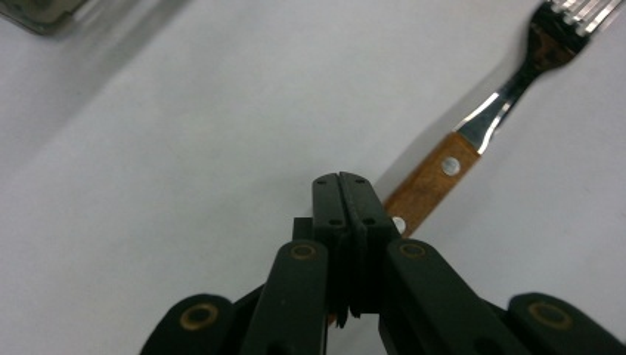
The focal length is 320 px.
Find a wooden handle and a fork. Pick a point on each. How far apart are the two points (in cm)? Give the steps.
Wooden handle: at (428, 182), depth ~ 11.3 cm
Fork: at (566, 19), depth ~ 12.0 cm
Difference across the image ~ 8.2 cm
Depth difference = 12.0 - 11.3 = 0.7 cm
Total distance = sqrt(difference across the image**2 + depth difference**2) = sqrt(8.2**2 + 0.7**2) = 8.2 cm
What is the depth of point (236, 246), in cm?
11.4
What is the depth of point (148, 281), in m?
0.113
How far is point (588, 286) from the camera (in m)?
0.120
